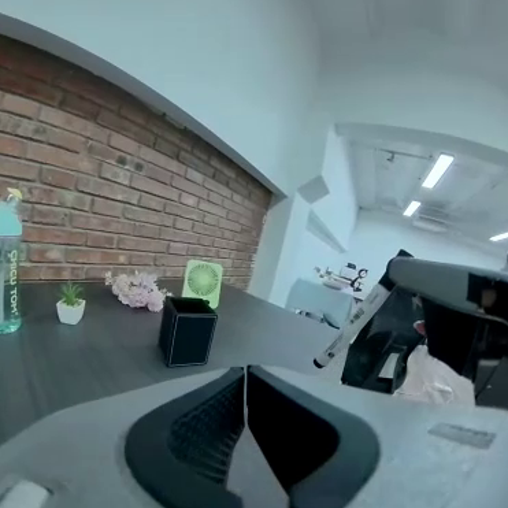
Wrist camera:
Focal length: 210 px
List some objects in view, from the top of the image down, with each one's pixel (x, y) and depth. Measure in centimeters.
- pink flower bouquet: [138, 289], 56.3 cm
- small potted plant: [70, 307], 37.1 cm
- black pen holder: [188, 325], 37.3 cm

